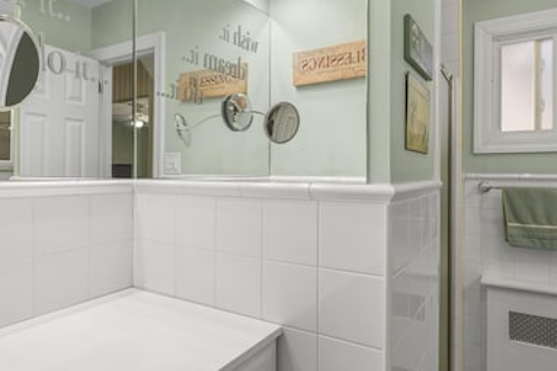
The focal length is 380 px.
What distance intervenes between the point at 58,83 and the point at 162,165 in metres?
0.36

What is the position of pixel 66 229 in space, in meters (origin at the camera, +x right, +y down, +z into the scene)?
(-0.57, 0.11, 1.00)

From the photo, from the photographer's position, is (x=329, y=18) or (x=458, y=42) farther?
(x=458, y=42)

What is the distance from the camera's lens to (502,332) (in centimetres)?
206

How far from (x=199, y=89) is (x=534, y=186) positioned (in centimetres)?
183

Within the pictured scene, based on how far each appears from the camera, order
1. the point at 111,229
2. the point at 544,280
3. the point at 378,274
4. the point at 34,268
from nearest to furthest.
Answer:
the point at 378,274 < the point at 34,268 < the point at 111,229 < the point at 544,280

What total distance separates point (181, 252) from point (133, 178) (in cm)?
31

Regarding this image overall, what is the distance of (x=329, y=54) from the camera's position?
935 mm

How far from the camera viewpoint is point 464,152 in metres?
2.23

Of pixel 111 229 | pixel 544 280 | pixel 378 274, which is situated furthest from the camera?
pixel 544 280

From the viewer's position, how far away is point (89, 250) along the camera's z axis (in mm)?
1061

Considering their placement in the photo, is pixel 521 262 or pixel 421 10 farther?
pixel 521 262

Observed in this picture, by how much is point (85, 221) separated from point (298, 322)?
2.13 ft

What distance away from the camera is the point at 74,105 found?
105 centimetres

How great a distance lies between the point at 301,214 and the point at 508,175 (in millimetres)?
1728

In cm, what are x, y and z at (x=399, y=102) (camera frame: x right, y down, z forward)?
(28, -19, 87)

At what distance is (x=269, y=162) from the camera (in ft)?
3.46

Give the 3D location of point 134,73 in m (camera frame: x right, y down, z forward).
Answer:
(-0.47, -0.37, 1.20)

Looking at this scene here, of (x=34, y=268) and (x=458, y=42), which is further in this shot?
(x=458, y=42)

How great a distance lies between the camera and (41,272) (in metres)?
0.94

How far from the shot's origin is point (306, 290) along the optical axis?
86 centimetres

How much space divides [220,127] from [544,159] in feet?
6.01

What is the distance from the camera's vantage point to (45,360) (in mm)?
732
